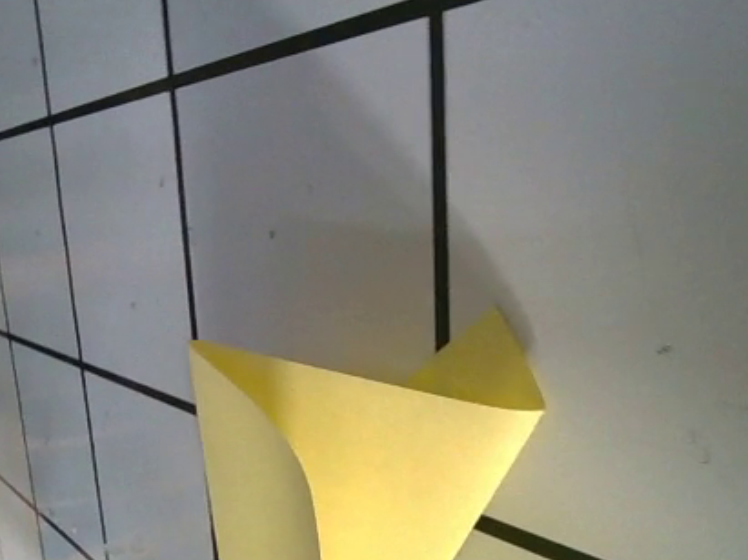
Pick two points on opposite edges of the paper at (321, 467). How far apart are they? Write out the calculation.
Actual span ≈ 6.1 cm
Edge pixels: (208, 479), (521, 447)
Apparent span = √((521 - 208)² + (479 - 447)²) = 315 px
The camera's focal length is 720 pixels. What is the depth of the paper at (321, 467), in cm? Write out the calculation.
Distance from the camera = focal length · actual span / apparent span = 720 · 6.1 / 315 = 13.9 cm
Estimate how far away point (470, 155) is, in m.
0.131
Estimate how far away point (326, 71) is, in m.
0.156
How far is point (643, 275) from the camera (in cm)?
11.0
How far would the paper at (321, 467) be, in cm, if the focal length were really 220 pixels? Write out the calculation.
Distance from the camera = focal length · actual span / apparent span = 220 · 6.1 / 315 = 4.3 cm
